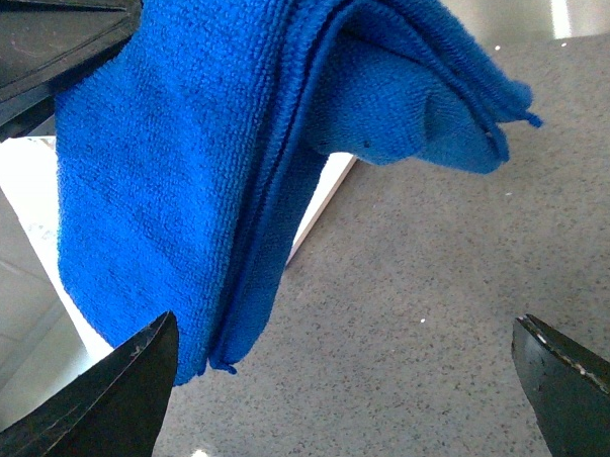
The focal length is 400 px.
Where along the depth axis is the point at [507, 42], counting from the camera? About 517 millimetres.
In this picture, how far from the camera is the point at [195, 340]? About 163 millimetres.
Depth reading at the point at [516, 253]? About 341 millimetres.
Length of the straight line joining the point at [507, 42] and the point at [275, 75]? About 526 millimetres.
Measure the point at [195, 340] to the point at [484, 316], straight line. About 251 millimetres.
Tell me which of the point at [484, 316] and the point at [77, 382] sits nearer to the lens. The point at [77, 382].
Less than 220 millimetres from the camera: is that where the point at [275, 75] is? Reply YES or NO. YES.
From the camera, how far is the point at [345, 360]? About 372 millimetres.
